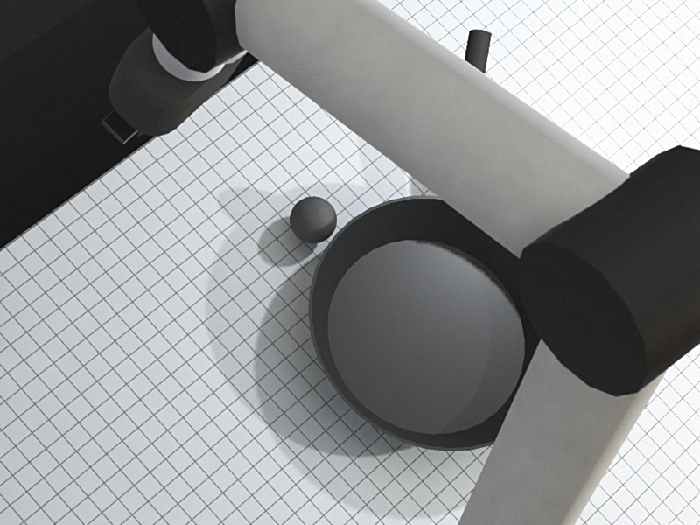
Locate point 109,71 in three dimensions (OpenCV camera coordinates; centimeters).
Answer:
(-27.0, -21.5, 193.8)

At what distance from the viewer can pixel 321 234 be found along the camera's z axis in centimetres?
153.9

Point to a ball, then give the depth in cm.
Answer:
[313,220], 153.2 cm

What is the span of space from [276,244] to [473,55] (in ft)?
0.841

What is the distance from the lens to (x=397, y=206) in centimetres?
155.8

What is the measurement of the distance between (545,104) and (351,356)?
34.1cm

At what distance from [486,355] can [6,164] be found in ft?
2.162

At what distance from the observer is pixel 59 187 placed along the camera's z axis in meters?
2.164

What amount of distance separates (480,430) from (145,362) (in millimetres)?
301

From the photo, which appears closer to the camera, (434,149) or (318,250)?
(434,149)

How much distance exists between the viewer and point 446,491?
151.3cm

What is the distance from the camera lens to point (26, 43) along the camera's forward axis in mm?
1680

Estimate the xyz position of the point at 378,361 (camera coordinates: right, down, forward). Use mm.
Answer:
(25, 89, 1538)

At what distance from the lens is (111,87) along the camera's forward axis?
3.835 feet

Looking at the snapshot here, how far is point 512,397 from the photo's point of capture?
155.3 cm

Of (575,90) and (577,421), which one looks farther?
(575,90)

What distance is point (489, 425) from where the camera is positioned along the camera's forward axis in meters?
1.529

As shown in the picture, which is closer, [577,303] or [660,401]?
[577,303]
